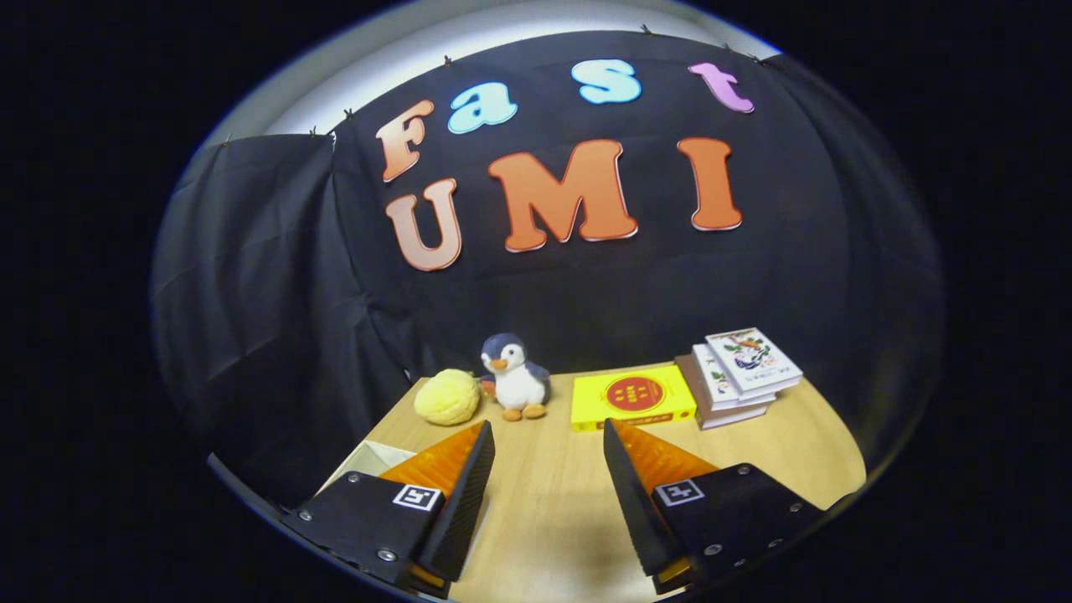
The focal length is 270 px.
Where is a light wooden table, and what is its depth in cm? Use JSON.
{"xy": [543, 503], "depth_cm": 34.2}
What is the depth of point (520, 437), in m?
0.51
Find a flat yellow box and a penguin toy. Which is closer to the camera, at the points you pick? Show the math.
Flat yellow box: at (633, 396), depth ≈ 52.4 cm
Penguin toy: at (514, 377), depth ≈ 58.2 cm
Compare the depths: 52.4 < 58.2
Closer: flat yellow box
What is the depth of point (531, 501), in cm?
35.0
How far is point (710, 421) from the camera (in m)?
0.41
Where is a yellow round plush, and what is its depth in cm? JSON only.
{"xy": [449, 398], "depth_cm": 56.7}
